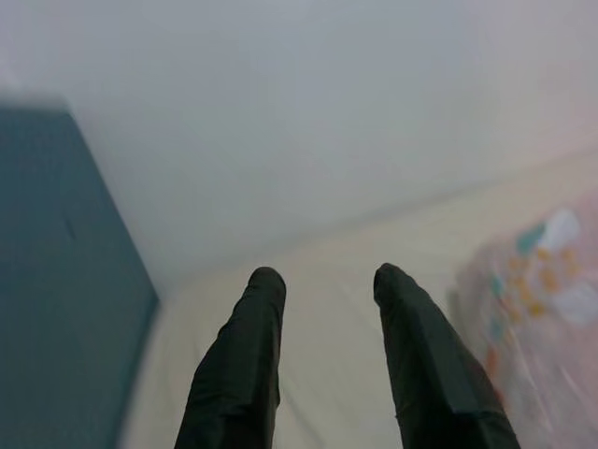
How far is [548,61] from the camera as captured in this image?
0.897 m

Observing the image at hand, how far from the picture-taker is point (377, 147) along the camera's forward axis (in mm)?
884

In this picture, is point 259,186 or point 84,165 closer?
point 84,165

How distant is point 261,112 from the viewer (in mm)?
823

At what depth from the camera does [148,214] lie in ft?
2.743

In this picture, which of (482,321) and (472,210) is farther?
(472,210)

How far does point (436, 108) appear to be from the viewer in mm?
882

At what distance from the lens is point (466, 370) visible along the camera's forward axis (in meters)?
0.067

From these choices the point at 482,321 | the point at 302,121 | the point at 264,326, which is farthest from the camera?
the point at 302,121

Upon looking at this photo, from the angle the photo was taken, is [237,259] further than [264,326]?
Yes

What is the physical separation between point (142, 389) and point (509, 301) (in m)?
0.516

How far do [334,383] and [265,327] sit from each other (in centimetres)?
44.9

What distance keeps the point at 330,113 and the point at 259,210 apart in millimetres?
268

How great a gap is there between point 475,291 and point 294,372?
27.7cm

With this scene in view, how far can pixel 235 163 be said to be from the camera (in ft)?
2.758

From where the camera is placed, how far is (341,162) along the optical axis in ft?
2.884

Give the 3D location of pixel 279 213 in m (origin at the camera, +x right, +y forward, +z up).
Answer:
(-0.051, 0.887, 0.024)

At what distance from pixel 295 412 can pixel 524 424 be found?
0.245 m

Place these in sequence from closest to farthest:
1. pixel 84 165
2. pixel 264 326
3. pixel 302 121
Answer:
pixel 264 326 < pixel 84 165 < pixel 302 121

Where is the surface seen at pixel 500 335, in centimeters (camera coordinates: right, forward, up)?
(22.0, 42.2, -12.3)

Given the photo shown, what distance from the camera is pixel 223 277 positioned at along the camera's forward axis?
82.0 cm

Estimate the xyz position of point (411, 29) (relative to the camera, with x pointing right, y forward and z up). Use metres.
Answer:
(0.238, 0.827, 0.423)

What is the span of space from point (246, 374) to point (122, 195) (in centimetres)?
84.1
